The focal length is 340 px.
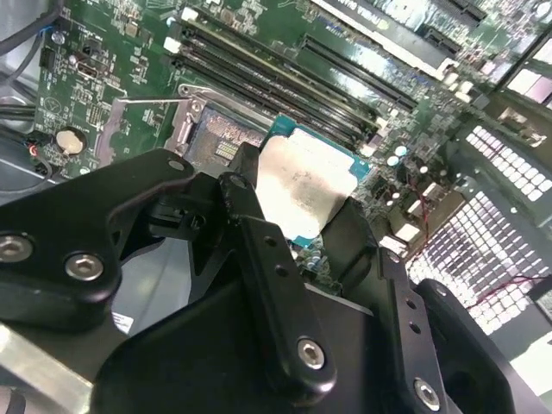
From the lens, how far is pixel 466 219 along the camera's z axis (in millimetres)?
239

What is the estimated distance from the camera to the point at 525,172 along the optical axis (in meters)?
0.185

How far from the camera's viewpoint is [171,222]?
0.338 feet

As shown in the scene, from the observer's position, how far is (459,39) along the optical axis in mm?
219

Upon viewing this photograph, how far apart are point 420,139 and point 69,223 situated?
25.0 cm

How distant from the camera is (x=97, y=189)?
0.079 m

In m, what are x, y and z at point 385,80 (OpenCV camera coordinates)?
(0.075, -0.085, 0.232)

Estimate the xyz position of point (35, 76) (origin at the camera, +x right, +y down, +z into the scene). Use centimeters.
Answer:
(-18.1, -9.8, 25.5)

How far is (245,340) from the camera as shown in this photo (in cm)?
6.7

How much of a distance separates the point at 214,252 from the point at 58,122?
234mm

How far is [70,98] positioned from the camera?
0.251 metres

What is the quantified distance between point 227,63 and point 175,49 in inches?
1.38

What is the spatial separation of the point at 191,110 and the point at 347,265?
0.172 m

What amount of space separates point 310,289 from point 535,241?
0.163m

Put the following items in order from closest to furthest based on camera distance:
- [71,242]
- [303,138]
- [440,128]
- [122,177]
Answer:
[71,242] → [122,177] → [303,138] → [440,128]

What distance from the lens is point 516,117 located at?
199 millimetres

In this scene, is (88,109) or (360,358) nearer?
(360,358)

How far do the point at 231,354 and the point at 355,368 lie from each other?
0.028m

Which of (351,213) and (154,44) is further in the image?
(154,44)

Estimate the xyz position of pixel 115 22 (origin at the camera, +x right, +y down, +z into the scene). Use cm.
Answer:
(-10.5, -12.0, 22.2)

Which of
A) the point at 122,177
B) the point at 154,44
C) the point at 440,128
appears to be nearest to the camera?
the point at 122,177

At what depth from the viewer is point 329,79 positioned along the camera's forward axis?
0.236 m
